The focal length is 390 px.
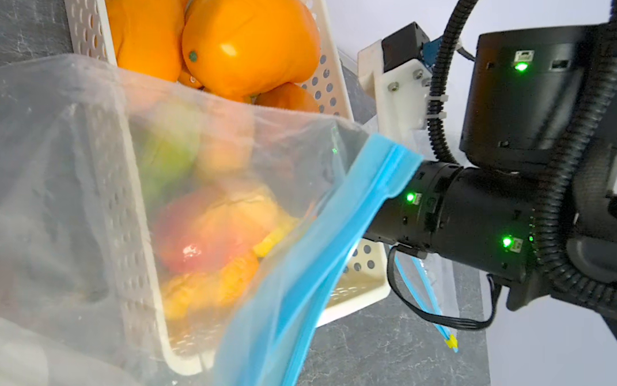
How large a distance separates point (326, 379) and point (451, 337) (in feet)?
0.782

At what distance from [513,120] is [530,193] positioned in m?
0.035

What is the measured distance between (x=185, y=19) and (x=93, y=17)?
0.290 feet

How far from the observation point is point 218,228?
0.278m

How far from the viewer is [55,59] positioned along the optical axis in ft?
0.925

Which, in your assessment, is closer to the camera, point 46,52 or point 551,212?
point 551,212

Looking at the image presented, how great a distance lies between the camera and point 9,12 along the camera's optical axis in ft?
0.891

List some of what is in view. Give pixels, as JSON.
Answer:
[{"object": "clear zip-top bag", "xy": [21, 189]}]

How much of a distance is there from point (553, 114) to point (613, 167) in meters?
0.032

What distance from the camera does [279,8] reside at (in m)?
0.319

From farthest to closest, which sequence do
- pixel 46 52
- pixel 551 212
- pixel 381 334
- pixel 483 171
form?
pixel 381 334
pixel 46 52
pixel 483 171
pixel 551 212

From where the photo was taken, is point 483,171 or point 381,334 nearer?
point 483,171

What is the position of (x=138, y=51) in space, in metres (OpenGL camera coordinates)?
(-0.130, 0.101, -0.288)

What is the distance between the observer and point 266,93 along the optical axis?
14.37 inches

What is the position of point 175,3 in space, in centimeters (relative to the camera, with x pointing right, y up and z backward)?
(-11.4, 14.9, -33.0)

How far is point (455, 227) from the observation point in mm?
230

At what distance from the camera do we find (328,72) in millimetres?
440

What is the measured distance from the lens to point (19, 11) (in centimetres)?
27.8
